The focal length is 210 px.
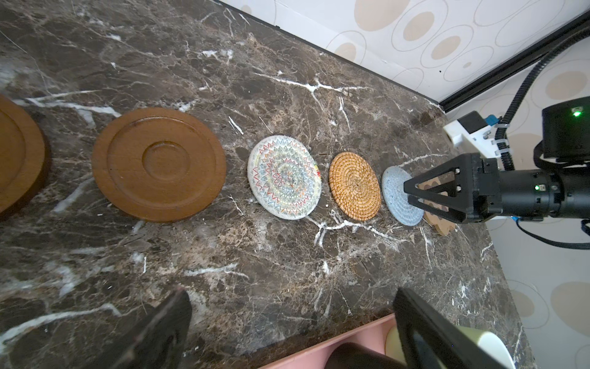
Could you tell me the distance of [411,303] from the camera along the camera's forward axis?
8.4 centimetres

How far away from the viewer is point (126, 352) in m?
0.06

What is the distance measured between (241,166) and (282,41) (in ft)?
0.77

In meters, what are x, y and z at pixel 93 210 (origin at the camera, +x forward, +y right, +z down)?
(0.171, -0.164, 0.020)

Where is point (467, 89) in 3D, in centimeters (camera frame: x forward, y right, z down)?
(60.7, 51.6, -26.3)

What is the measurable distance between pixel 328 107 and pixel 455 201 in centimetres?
22.5

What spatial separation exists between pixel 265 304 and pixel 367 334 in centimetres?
14.0

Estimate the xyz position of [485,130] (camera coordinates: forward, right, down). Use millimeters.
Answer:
(296, 276, -72)

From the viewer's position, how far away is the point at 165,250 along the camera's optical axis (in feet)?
0.61

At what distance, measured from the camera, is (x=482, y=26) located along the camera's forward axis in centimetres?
44.8

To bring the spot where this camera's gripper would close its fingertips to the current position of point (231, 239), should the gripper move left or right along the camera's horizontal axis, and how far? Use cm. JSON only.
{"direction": "left", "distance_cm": 6.3}

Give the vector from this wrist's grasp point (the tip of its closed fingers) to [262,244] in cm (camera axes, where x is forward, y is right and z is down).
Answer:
(13.8, -3.3, 1.1)

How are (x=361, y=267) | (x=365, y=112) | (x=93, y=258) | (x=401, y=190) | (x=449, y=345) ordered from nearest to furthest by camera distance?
(x=449, y=345) < (x=93, y=258) < (x=361, y=267) < (x=401, y=190) < (x=365, y=112)

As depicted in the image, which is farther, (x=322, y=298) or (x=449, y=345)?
(x=322, y=298)

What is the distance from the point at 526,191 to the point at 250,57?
0.39m

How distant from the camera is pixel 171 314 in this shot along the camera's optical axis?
80 millimetres

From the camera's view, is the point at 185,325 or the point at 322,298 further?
the point at 322,298

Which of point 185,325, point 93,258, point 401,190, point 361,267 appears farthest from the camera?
point 401,190

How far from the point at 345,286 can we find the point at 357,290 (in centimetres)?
2.0

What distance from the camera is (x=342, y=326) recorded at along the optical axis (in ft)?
0.82

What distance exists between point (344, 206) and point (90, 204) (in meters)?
0.28

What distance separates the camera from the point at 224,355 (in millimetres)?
185

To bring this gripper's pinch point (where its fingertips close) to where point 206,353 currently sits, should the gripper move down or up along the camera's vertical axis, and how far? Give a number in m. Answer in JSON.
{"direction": "down", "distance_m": 0.086}

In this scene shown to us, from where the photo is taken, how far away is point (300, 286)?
23.9cm

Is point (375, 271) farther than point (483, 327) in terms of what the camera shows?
No

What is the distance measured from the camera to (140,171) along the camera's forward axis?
188mm

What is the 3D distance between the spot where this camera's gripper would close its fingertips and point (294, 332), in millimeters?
158
